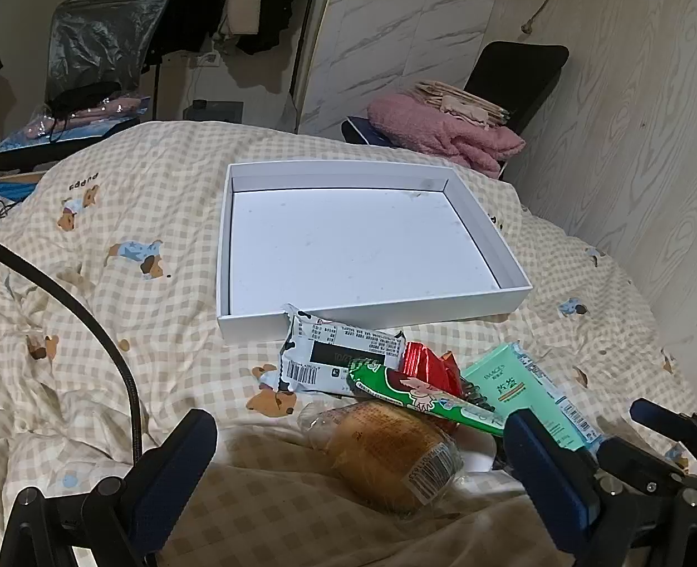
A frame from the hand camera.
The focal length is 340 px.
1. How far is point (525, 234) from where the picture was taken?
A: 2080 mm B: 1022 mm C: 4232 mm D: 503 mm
D
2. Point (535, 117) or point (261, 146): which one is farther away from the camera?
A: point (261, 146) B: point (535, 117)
B
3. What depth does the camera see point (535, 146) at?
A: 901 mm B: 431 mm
A
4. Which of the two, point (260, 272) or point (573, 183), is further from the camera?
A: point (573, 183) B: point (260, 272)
A
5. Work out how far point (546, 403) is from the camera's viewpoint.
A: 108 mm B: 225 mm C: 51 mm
B
